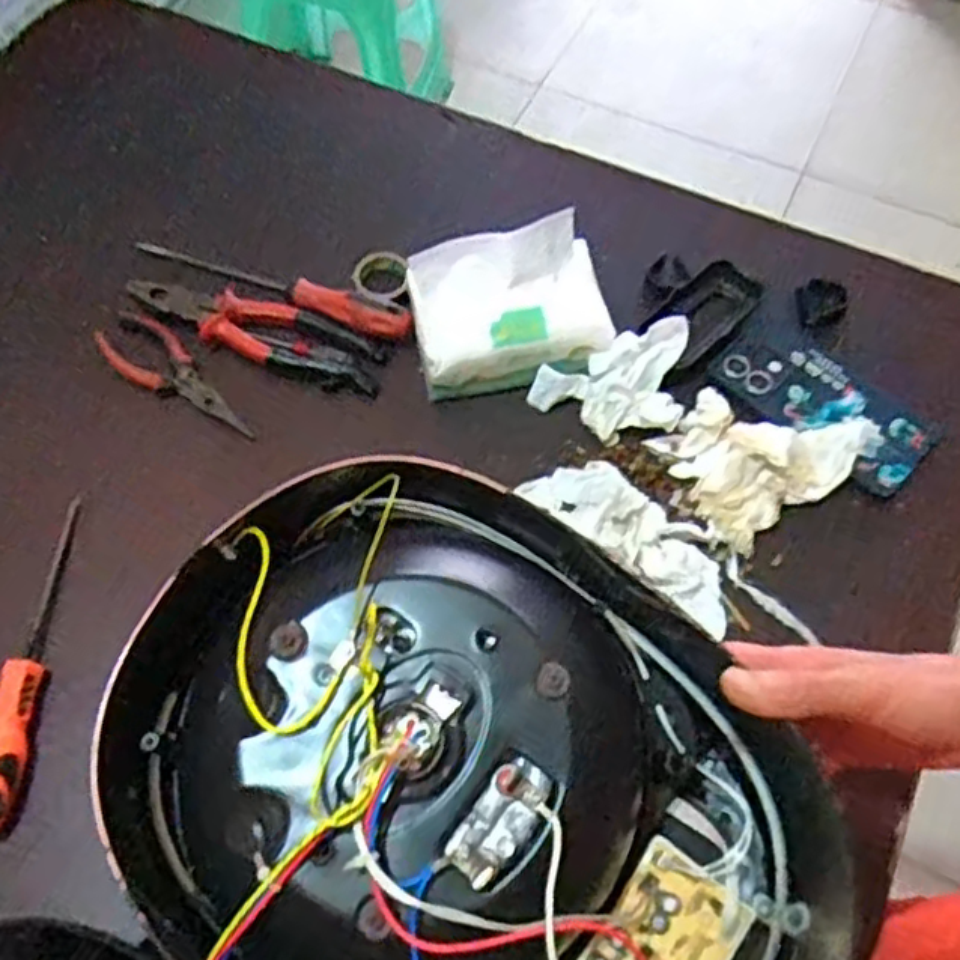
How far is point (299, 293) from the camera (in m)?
0.69
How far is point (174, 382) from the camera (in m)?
0.66
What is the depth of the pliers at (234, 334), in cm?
68.2
